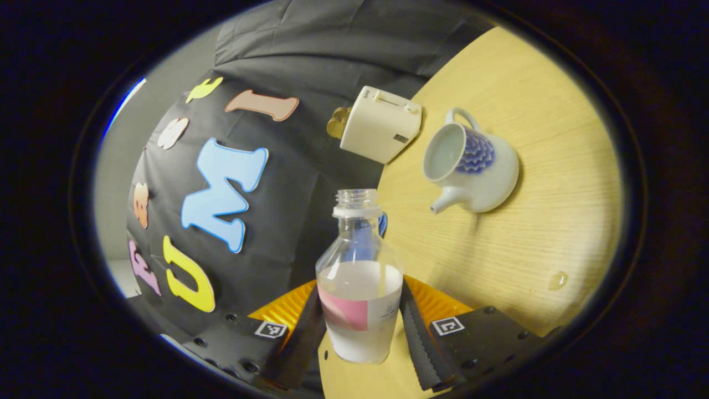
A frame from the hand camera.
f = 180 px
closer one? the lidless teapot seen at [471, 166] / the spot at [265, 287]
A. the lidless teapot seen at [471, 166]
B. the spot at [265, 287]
A.

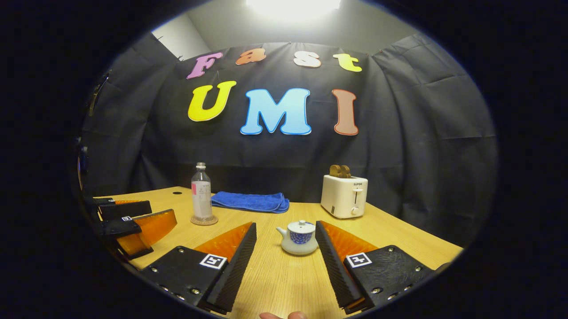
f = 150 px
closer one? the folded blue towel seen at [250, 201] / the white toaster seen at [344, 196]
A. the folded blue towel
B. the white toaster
B.

